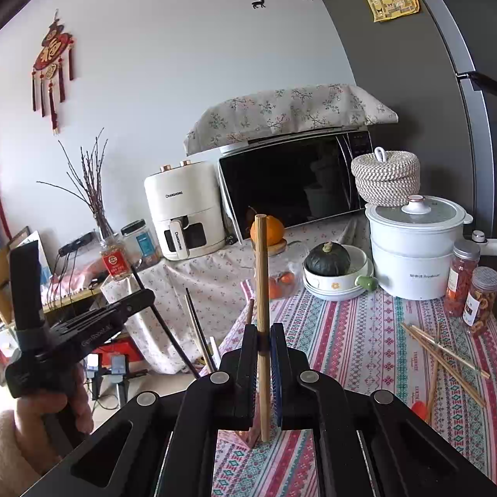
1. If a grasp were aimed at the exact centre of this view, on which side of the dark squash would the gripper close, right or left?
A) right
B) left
B
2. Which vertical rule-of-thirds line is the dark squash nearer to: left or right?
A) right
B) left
A
